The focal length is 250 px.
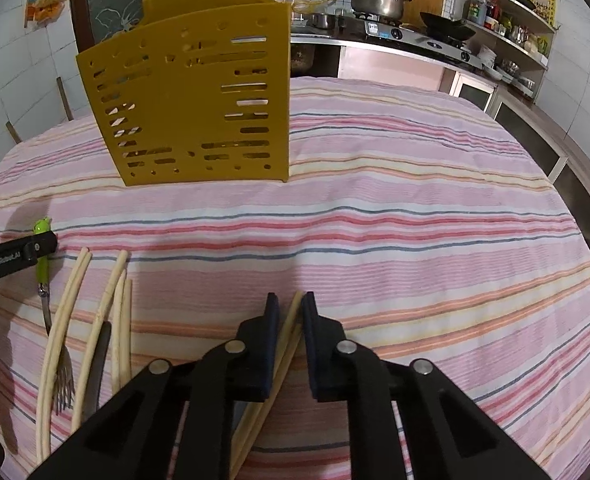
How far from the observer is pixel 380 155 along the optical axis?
0.687ft

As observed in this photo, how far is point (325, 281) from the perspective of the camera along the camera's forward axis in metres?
0.138

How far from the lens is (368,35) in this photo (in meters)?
0.719

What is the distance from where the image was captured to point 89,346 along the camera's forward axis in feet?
0.336

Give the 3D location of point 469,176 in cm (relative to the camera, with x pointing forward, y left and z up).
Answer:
(20.5, -18.0, 6.4)

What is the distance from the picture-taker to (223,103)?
5.48 inches

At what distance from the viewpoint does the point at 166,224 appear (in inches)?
6.21

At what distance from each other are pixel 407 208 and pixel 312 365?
0.140 metres

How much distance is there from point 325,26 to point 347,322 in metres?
1.391

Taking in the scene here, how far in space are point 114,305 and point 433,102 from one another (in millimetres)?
461

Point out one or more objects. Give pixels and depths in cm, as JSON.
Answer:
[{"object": "dark knife", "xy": [100, 356], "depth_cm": 10.1}, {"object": "yellow slotted utensil holder", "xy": [195, 105], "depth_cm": 13.8}]

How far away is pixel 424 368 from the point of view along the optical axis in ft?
0.222

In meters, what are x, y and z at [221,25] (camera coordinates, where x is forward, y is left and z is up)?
(0.097, 0.041, 0.121)

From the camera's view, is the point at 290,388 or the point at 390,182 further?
the point at 390,182

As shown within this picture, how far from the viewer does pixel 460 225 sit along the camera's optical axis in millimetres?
166

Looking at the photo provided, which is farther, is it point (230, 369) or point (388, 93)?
point (388, 93)

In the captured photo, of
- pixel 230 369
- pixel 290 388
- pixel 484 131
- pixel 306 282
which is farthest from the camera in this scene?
pixel 484 131

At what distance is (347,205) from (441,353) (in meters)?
0.115
